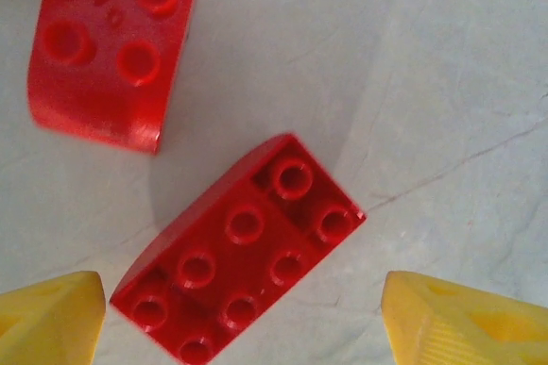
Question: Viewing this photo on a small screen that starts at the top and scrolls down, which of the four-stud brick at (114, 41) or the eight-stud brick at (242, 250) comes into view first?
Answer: the four-stud brick

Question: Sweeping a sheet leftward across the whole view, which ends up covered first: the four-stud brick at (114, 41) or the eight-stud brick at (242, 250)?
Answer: the eight-stud brick

